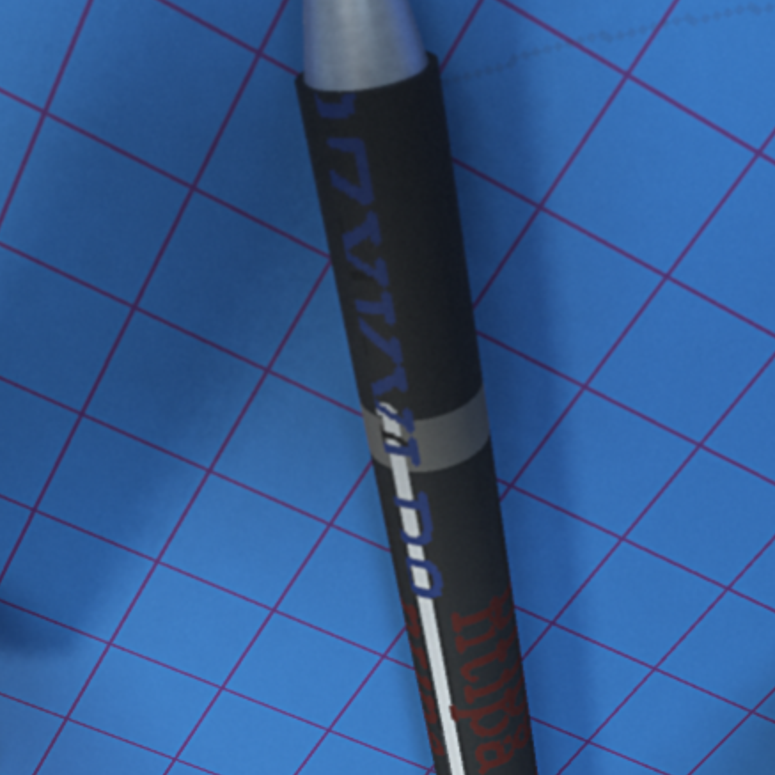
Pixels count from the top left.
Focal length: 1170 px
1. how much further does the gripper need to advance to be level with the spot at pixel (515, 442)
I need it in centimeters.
0.8 cm
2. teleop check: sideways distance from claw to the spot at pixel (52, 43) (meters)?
0.026 m to the left
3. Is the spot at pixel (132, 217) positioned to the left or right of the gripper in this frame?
left
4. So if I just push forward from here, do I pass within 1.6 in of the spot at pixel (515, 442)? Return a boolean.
true
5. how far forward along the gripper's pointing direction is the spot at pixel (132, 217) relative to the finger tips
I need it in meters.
0.008 m
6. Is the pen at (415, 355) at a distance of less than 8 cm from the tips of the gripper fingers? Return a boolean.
true
